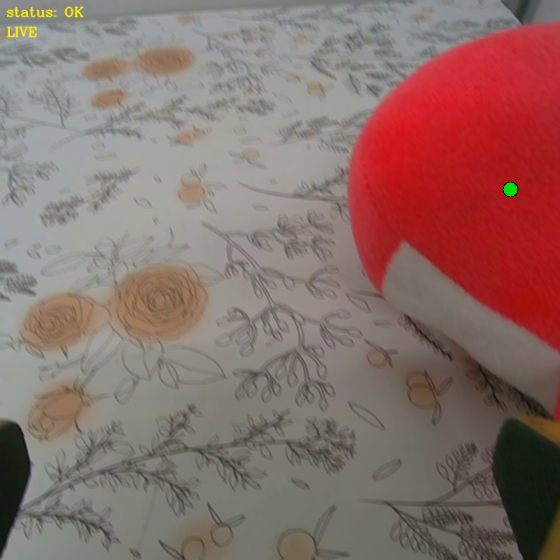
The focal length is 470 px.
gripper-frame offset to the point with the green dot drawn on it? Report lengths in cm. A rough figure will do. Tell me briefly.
I'd say 6 centimeters right, 4 centimeters up and 4 centimeters forward.
